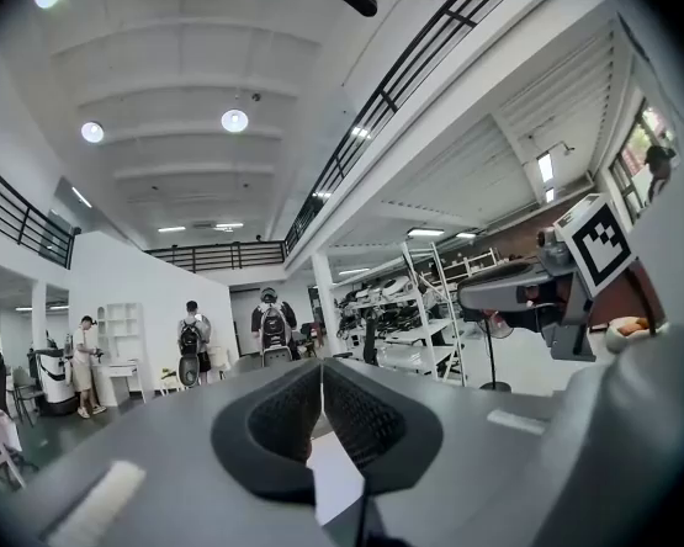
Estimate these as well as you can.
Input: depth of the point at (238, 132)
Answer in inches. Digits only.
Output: 152.7
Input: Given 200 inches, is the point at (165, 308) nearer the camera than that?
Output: yep
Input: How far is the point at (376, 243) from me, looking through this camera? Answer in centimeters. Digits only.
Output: 508.4
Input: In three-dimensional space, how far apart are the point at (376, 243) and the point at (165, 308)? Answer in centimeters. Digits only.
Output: 523.4
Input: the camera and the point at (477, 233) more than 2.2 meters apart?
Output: yep
